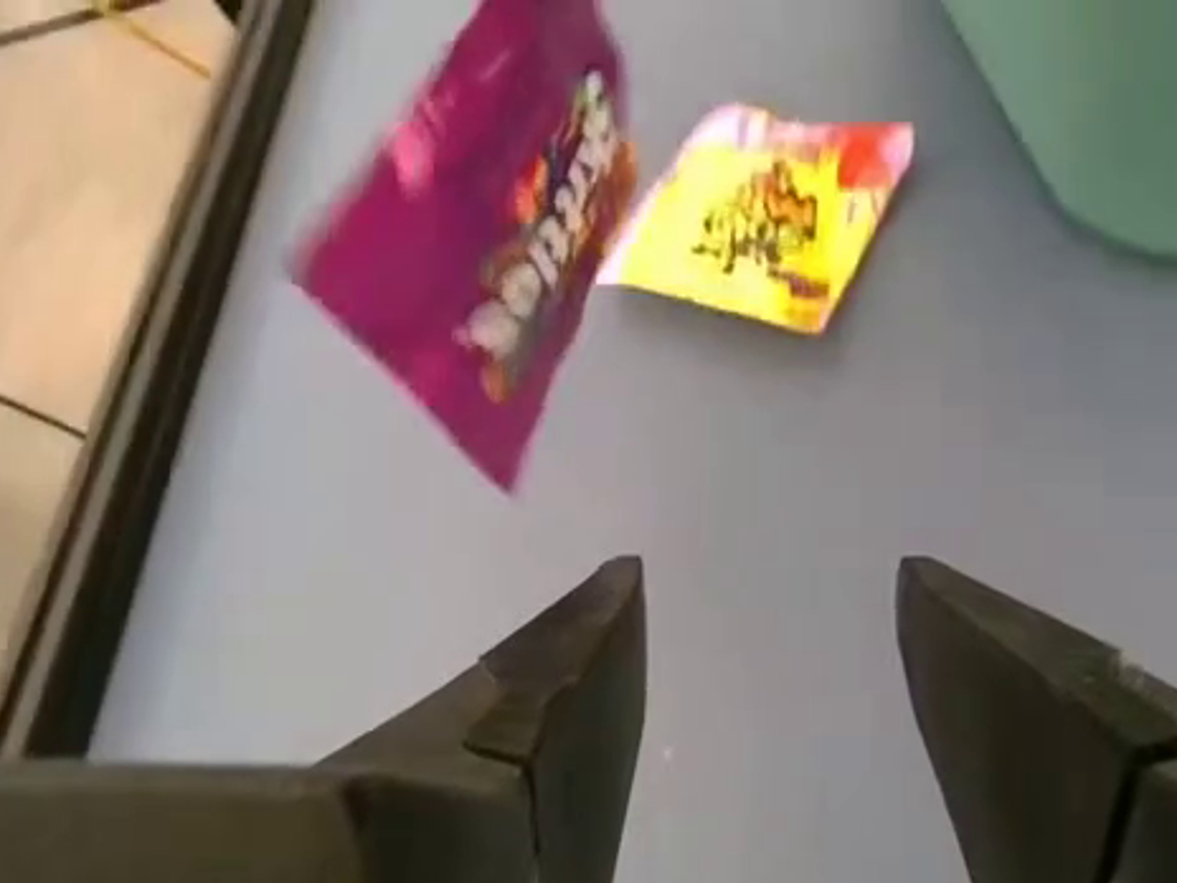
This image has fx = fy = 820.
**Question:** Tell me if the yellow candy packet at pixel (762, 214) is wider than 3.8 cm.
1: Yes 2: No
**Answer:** 1

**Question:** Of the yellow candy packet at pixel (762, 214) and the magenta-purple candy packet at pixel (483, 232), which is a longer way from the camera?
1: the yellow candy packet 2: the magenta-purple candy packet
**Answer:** 1

